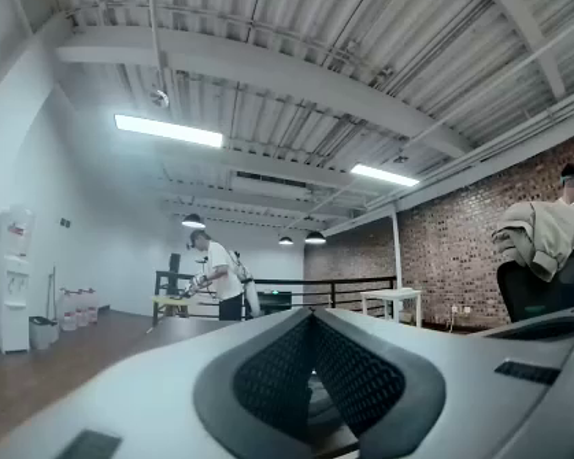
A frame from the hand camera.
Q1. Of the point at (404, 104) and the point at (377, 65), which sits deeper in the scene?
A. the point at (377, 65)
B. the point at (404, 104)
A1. B

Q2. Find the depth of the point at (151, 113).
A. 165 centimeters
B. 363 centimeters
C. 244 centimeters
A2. C

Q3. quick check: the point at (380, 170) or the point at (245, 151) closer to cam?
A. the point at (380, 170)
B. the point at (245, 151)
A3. A

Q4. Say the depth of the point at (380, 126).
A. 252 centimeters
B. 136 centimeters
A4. A

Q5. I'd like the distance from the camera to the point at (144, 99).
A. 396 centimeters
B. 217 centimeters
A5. B

